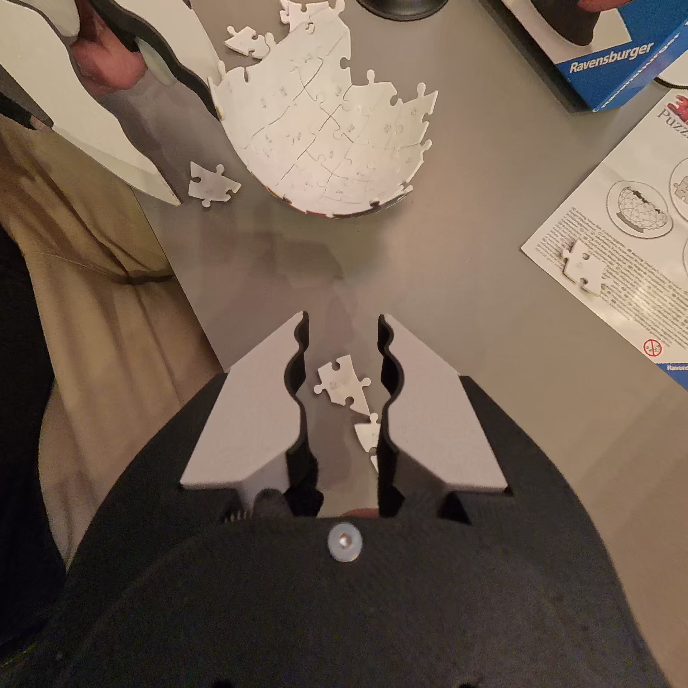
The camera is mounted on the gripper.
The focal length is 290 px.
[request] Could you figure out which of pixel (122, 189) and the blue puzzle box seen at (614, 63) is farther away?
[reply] Pixel (122, 189).
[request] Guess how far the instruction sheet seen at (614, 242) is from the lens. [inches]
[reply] Approx. 8 inches.
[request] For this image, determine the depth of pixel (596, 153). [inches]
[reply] Approx. 9 inches.
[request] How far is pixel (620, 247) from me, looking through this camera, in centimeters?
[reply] Approx. 21 centimeters.
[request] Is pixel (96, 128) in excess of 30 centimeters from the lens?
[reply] No.
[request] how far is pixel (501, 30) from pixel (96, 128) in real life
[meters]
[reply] Approx. 0.32 meters.
